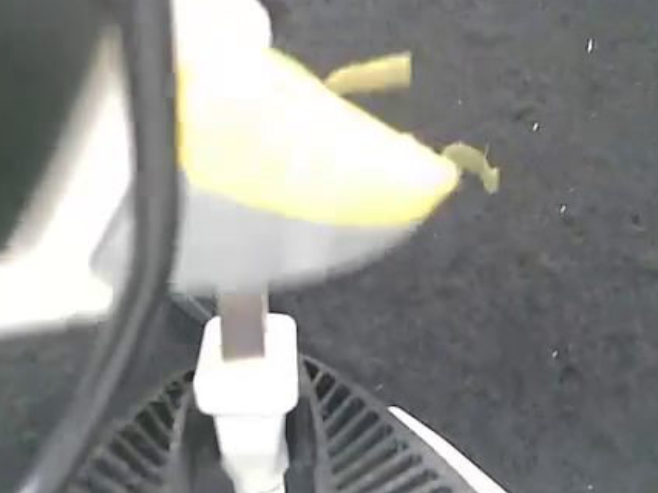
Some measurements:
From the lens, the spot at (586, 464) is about 19.3 cm away.
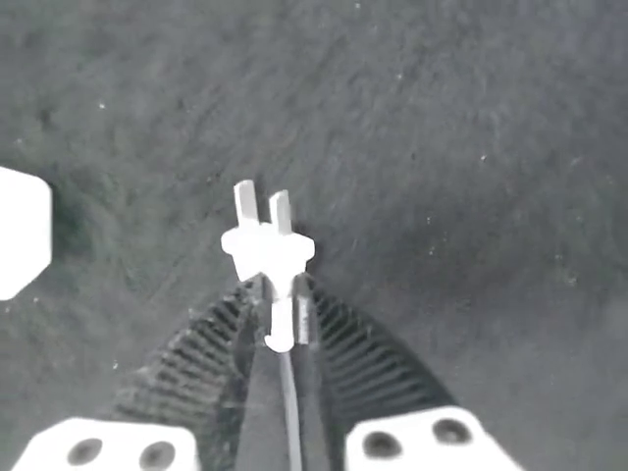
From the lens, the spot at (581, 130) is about 11.3 cm away.
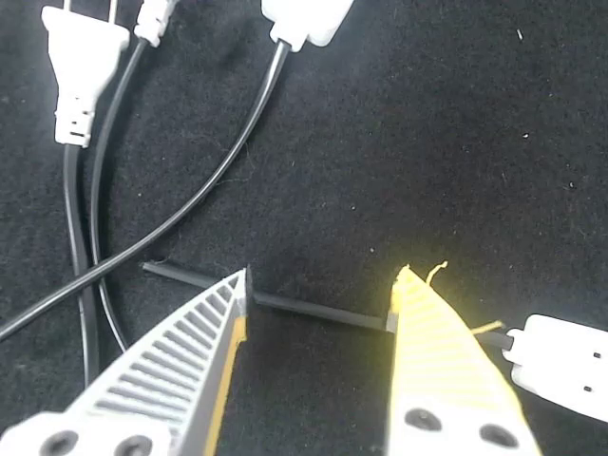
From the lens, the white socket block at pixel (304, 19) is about 14.8 cm away.
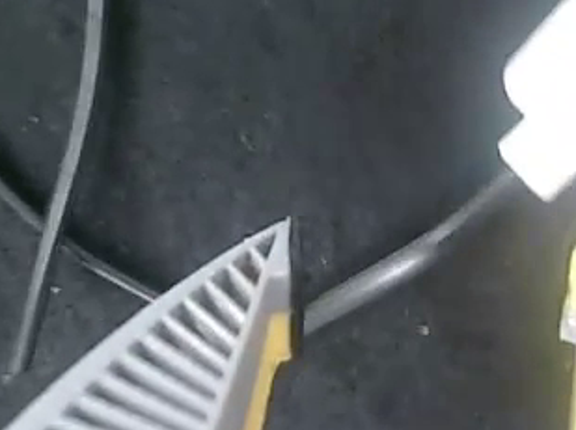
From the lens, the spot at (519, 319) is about 15.2 cm away.
